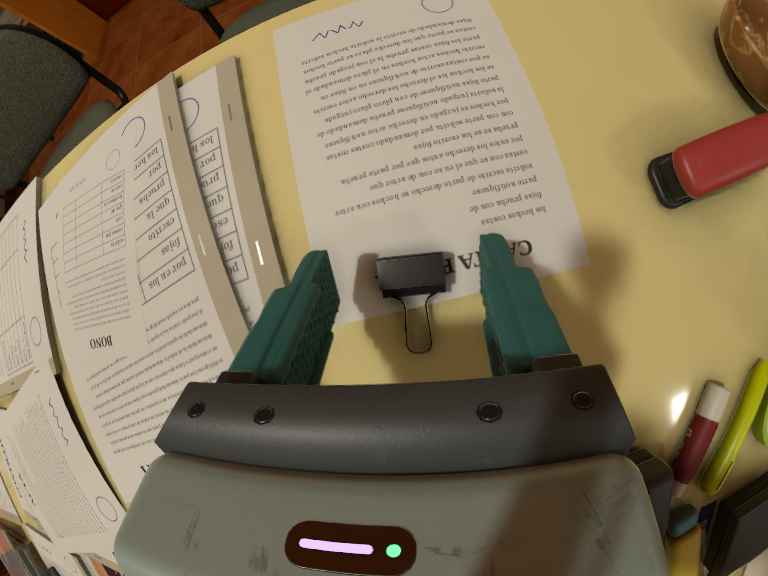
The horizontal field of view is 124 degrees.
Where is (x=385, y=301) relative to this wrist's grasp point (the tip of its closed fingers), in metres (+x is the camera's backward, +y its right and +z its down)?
(-0.033, -0.009, 0.015)

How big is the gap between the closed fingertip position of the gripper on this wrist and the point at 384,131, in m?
0.09

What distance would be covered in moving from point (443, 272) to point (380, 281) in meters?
0.03

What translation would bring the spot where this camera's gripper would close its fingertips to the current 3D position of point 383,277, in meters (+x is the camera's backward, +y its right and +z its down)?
(-0.018, -0.010, 0.003)

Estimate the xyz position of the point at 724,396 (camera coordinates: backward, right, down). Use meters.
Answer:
(-0.137, 0.206, 0.066)

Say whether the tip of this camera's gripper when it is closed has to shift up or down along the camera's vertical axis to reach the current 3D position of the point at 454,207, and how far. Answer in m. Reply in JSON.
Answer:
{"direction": "up", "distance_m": 0.034}

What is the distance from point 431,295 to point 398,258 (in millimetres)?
25

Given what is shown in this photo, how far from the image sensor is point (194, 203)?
196 mm

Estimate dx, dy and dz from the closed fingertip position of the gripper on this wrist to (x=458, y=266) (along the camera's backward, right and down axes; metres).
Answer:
(-0.028, 0.029, -0.003)

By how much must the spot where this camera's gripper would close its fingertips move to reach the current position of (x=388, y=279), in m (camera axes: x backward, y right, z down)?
(-0.018, -0.007, 0.004)

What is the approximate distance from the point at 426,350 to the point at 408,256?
5.0 cm

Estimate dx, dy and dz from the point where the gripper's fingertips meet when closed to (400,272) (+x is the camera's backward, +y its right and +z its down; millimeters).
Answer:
(-17, -1, 0)

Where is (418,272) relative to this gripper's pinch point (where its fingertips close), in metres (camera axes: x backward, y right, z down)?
(-0.016, 0.007, 0.000)

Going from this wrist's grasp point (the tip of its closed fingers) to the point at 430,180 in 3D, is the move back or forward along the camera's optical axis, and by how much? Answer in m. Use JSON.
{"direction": "forward", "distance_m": 0.029}

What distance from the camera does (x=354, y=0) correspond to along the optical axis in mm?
189

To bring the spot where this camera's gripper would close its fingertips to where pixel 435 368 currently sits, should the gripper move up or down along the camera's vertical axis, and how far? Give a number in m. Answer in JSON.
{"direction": "down", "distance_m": 0.050}

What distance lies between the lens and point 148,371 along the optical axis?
0.20 metres

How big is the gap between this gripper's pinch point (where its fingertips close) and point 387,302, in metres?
0.04

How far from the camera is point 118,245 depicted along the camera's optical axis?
0.680 ft

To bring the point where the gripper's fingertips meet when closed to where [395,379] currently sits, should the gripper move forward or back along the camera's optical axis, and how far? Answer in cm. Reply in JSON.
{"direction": "forward", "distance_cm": 3.3}
